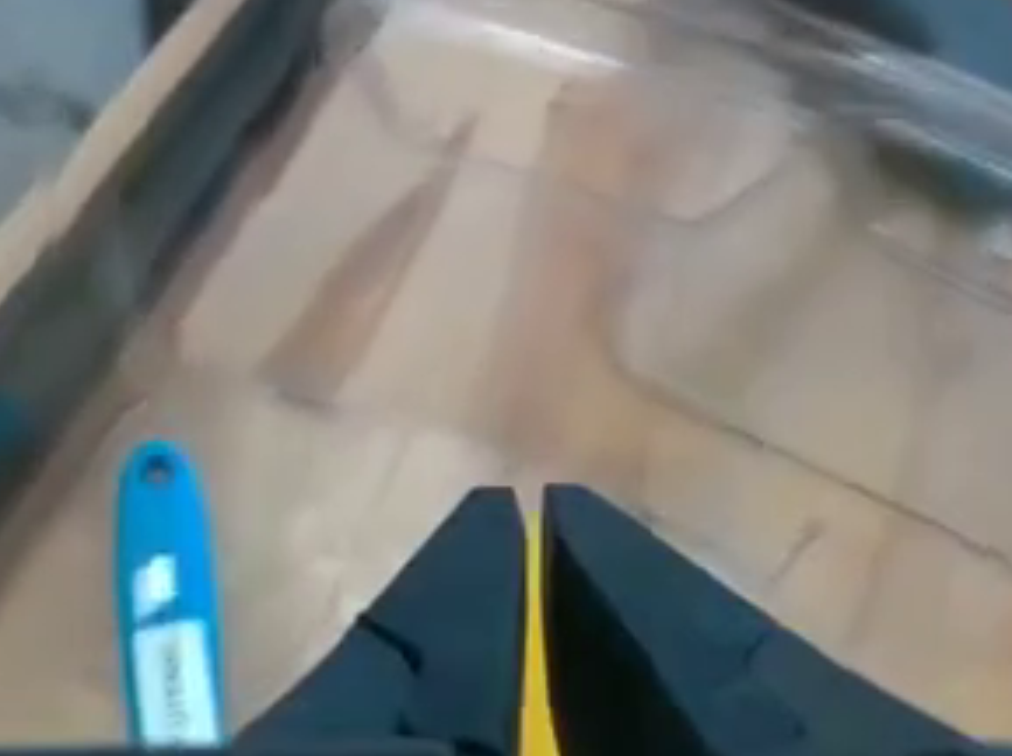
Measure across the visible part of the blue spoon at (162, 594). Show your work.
Actual size ≈ 1.8 cm
Edge pixels: (115, 597), (217, 591)
Apparent size = √((217 − 115)² + (597 − 591)²) = 102 px
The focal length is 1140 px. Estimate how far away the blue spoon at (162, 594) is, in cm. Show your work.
Depth = focal length × actual size / apparent size = 1140 × 1.8 / 102 = 20.1 cm
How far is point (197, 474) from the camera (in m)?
0.226
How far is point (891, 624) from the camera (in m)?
0.224
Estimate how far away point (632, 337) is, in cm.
26.2
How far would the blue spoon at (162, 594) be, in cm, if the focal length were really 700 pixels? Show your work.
Depth = focal length × actual size / apparent size = 700 × 1.8 / 102 = 12.4 cm
